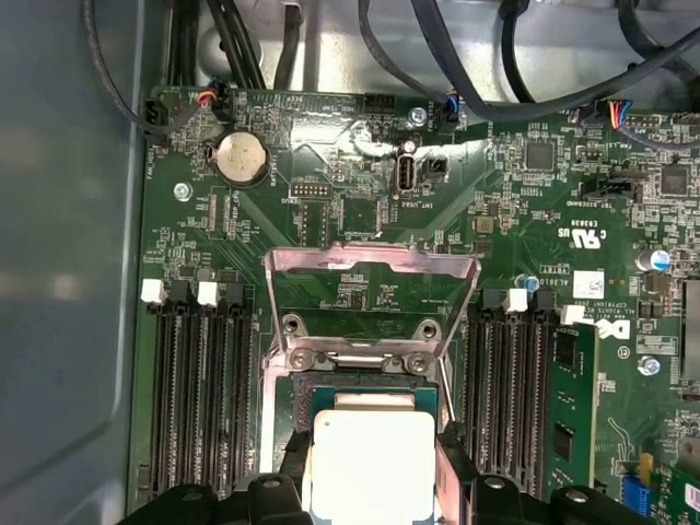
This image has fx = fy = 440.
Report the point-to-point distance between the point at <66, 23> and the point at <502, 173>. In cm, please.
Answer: ~16.1cm
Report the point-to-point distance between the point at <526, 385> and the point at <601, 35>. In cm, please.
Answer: ~16.2cm
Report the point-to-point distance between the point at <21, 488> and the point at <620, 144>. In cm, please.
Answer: ~24.3cm
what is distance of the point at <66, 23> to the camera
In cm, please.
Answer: ~12.7cm
